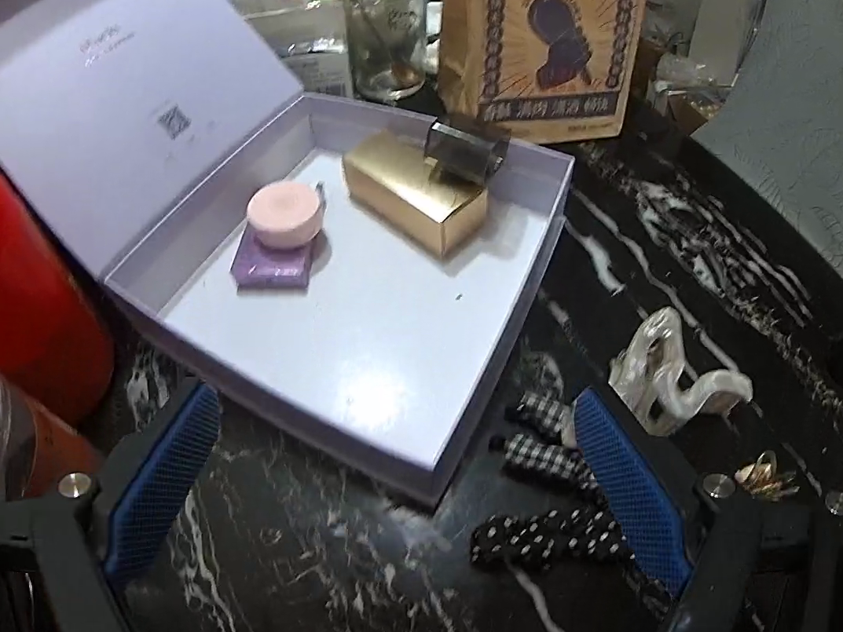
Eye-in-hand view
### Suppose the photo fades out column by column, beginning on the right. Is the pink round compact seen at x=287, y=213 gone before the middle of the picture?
No.

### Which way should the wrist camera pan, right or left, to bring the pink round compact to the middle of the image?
Left.

